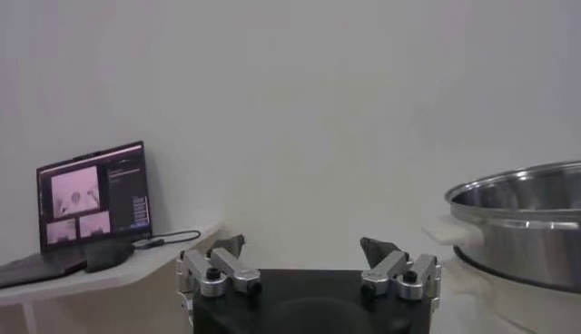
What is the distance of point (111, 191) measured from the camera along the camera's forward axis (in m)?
0.806

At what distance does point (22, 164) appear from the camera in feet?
2.983

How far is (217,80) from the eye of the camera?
0.782 m

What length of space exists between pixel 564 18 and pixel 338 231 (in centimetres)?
65.0

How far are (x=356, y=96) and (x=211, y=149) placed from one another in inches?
15.45

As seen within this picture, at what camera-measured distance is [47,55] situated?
88.7cm

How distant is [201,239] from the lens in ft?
2.124

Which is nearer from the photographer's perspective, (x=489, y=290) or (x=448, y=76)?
(x=489, y=290)

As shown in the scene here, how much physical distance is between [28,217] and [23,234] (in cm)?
5.7

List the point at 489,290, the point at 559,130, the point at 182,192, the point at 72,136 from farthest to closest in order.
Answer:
the point at 72,136 → the point at 182,192 → the point at 559,130 → the point at 489,290

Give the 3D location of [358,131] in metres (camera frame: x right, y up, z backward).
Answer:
(0.157, 0.088, -0.710)

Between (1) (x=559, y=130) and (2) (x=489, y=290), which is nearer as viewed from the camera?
(2) (x=489, y=290)

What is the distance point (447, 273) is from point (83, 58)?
1.047 meters

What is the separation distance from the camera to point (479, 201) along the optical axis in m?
0.448

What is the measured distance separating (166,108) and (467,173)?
2.527 feet

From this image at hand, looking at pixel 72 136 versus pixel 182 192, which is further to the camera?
pixel 72 136

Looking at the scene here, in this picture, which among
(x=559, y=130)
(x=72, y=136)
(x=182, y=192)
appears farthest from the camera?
(x=72, y=136)

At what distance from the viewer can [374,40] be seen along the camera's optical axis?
0.698 meters

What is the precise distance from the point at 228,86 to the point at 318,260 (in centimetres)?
49.8

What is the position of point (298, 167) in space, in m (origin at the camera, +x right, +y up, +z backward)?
(0.015, 0.002, -0.741)

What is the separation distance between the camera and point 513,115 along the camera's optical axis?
0.635 m

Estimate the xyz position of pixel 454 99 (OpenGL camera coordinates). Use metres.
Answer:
(0.363, 0.154, -0.663)

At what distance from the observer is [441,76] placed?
0.669 metres
